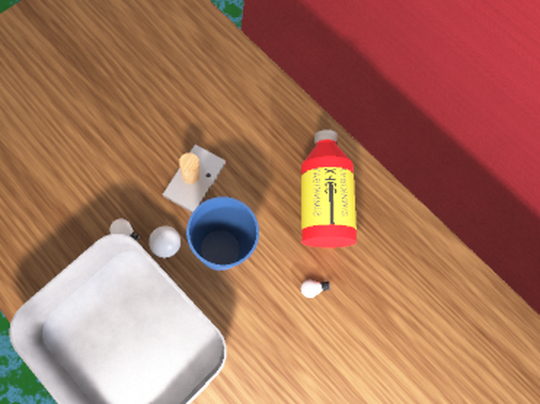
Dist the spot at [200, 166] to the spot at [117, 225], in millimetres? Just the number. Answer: 136
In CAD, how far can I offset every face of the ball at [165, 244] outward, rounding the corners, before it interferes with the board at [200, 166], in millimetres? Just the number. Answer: 35
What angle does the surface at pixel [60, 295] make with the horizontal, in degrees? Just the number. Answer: 89
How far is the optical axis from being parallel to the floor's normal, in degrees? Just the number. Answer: 18
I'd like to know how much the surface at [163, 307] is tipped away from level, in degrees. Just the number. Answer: 0
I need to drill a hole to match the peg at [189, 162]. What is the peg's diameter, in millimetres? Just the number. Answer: 24
